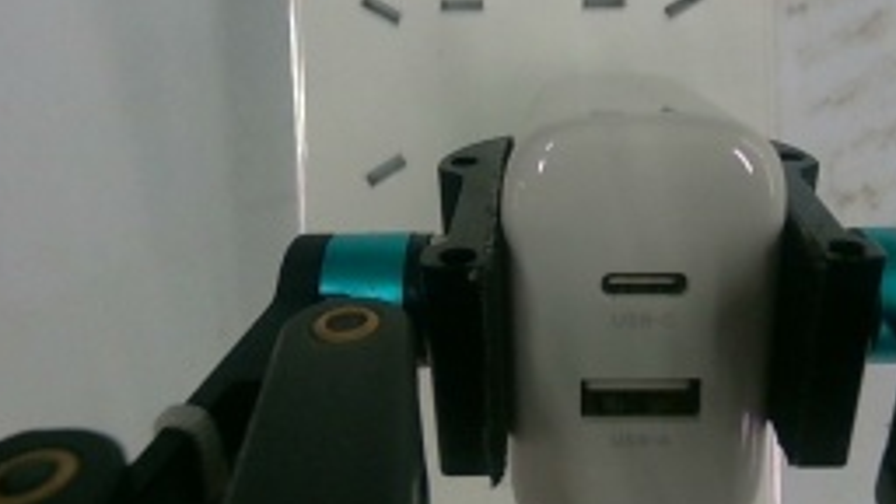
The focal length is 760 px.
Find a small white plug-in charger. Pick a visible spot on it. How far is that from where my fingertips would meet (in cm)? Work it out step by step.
Where the fingertips would meet: at (619, 288), depth ≈ 11.2 cm
Small white plug-in charger: at (645, 194), depth ≈ 9.2 cm
Forward = object depth - fingertip depth = 9.2 - 11.2 = -2.0 cm
Right of the fingertips ≈ 0.2 cm
Down from the fingertips ≈ -1.3 cm
Straight-line distance = √(forward² + right² + down²) = √((-2.0)² + 0.2² + (-1.3)²) = 2.4 cm
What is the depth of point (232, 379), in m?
0.077
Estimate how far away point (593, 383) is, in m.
0.097
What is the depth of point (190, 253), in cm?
16.4
